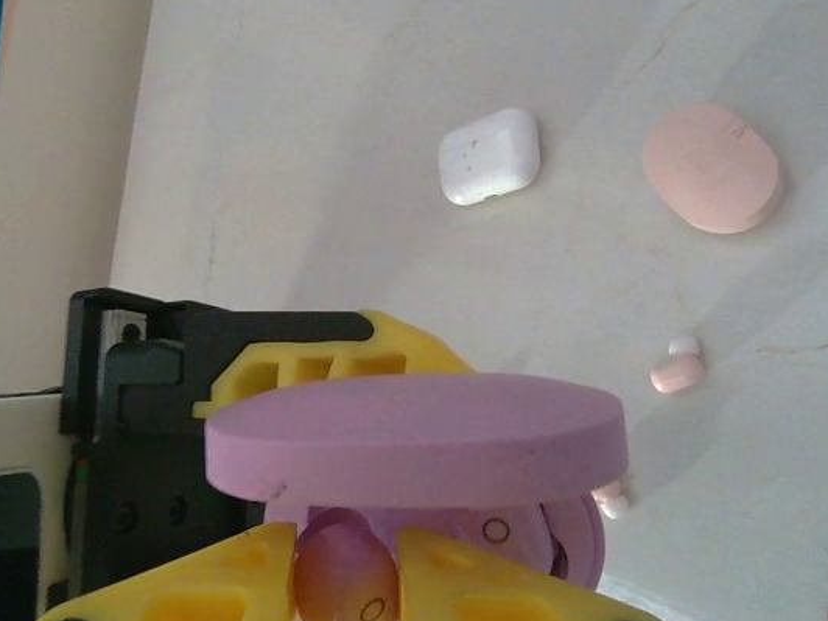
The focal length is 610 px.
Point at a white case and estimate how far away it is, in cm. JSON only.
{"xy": [489, 156], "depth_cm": 33.0}
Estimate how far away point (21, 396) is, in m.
0.130
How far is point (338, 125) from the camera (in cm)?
44.4
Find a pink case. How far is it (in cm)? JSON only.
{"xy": [712, 167], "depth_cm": 25.0}
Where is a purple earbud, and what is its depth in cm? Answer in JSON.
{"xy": [347, 584], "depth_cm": 8.3}
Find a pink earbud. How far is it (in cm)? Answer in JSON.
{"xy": [677, 371], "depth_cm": 26.9}
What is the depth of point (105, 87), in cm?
69.7
